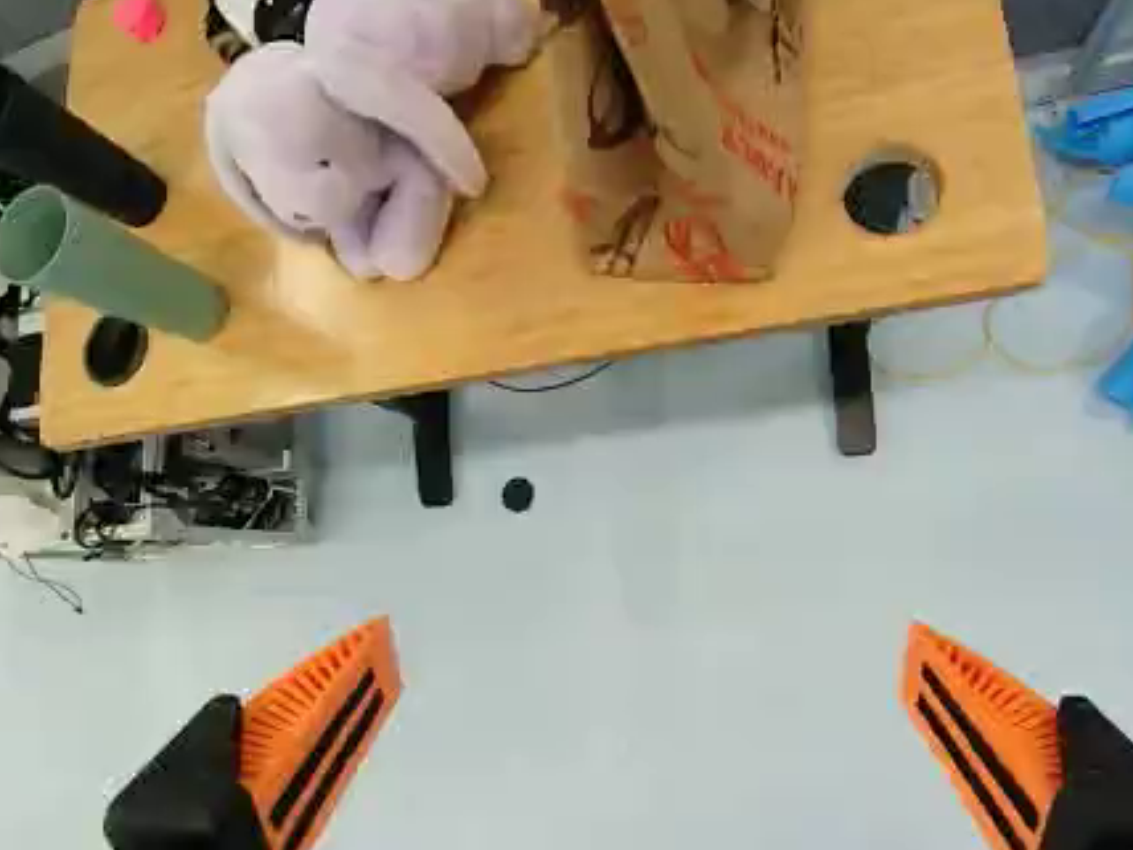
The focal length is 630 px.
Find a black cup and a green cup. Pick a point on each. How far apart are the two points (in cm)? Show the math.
Black cup: at (1, 117), depth ≈ 55.1 cm
Green cup: at (59, 250), depth ≈ 51.5 cm
Offset in the image plane ≈ 16.9 cm
Depth offset = 55.1 - 51.5 = 3.6 cm
Straight-line distance = √(offset in the image plane² + depth offset²) = √(16.9² + 3.6²) = 17.3 cm
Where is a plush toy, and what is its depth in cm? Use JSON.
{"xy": [334, 133], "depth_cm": 48.0}
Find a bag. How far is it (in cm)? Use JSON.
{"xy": [660, 54], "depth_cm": 30.7}
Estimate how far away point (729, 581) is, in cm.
123.1
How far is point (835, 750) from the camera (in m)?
1.154
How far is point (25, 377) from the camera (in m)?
1.011
